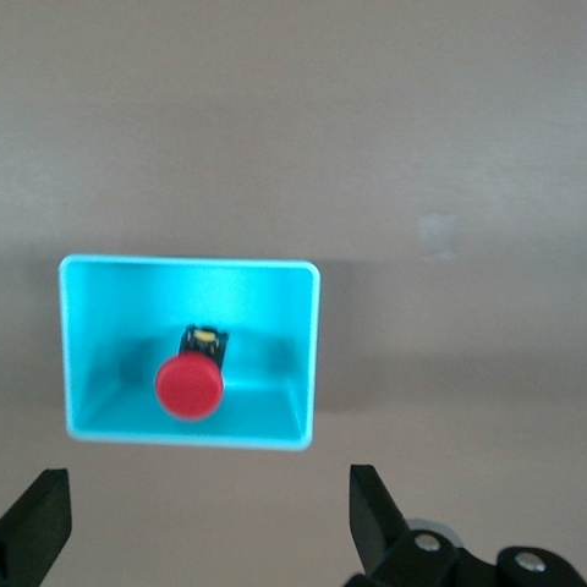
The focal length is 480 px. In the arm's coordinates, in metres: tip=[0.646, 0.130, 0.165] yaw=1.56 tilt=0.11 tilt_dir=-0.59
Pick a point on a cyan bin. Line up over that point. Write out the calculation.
Cyan bin: at (93, 368)
Spot straight below the gripper: (242, 342)
Gap right in the picture ~ -0.093 m
Gap up in the picture ~ -0.006 m
Picture right, in the arm's axes = (cos(yaw), sin(yaw)) = (cos(1.56), sin(1.56)) = (0.011, 1.000)
Picture up, in the arm's axes = (-sin(yaw), cos(yaw)) = (-1.000, 0.011)
Move = gap right * picture right + gap up * picture up = -0.093 * (0.011, 1.000) + (-0.006) * (-1.000, 0.011) = (0.005, -0.093) m
New position = tip + move = (0.646, 0.130) + (0.005, -0.093) = (0.651, 0.037) m
Distance to move = sqrt(0.005**2 + (-0.093)**2) = 0.093 m
Lined up already (within 0.02 m)? 0.093 >= 0.02, so no
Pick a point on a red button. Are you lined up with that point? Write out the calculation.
Red button: at (187, 385)
Spot straight below the gripper: (242, 342)
Gap right in the picture ~ -0.025 m
Gap up in the picture ~ -0.002 m
Picture right, in the arm's axes = (cos(yaw), sin(yaw)) = (cos(1.56), sin(1.56)) = (0.011, 1.000)
Picture up, in the arm's axes = (-sin(yaw), cos(yaw)) = (-1.000, 0.011)
Move = gap right * picture right + gap up * picture up = -0.025 * (0.011, 1.000) + (-0.002) * (-1.000, 0.011) = (0.002, -0.025) m
New position = tip + move = (0.646, 0.130) + (0.002, -0.025) = (0.648, 0.105) m
Distance to move = sqrt(0.002**2 + (-0.025)**2) = 0.025 m
Lined up (within 0.02 m)? 0.025 >= 0.02, so no
